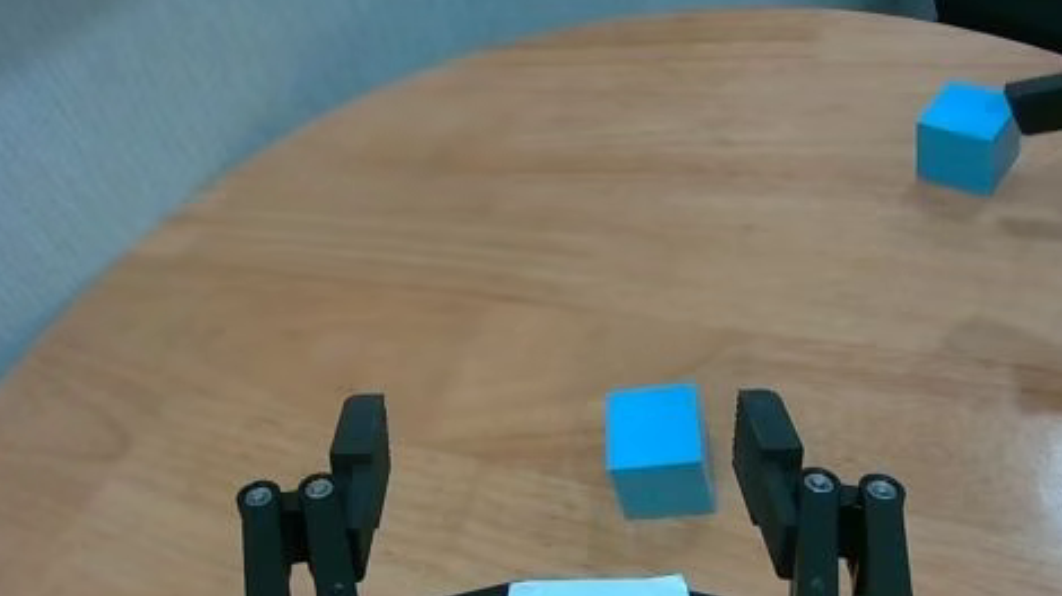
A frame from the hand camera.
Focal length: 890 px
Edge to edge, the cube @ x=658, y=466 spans 3 centimeters.
